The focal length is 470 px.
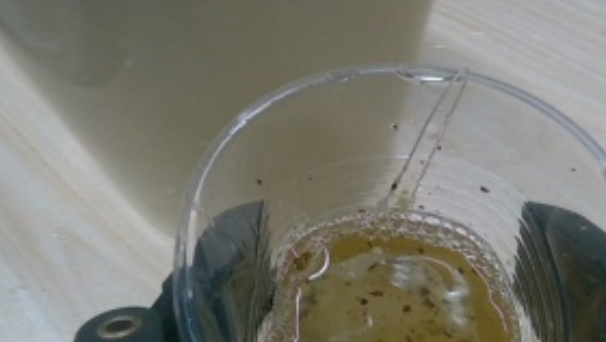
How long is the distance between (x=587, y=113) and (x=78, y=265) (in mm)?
241

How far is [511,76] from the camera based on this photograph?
0.792 ft

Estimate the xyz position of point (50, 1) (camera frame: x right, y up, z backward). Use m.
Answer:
(-0.049, 0.033, -0.100)

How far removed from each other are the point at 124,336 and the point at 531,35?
0.880 ft

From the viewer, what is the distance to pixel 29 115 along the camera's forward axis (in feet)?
0.807

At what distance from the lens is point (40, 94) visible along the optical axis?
0.254 meters

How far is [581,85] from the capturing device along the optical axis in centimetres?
23.5

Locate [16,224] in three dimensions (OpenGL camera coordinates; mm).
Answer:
(-119, -23, -208)

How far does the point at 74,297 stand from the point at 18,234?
1.65 inches

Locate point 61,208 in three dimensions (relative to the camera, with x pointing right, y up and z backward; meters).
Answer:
(-0.102, -0.017, -0.211)

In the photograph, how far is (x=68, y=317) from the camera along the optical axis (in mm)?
181

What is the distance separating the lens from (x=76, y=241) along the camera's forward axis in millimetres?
200

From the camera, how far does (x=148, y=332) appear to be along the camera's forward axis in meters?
0.067

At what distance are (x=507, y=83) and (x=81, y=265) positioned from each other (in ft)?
0.707

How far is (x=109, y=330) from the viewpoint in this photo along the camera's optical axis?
0.227ft

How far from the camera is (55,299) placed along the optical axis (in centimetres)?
18.5

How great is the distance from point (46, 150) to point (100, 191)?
40mm

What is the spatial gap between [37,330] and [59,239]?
0.125 ft
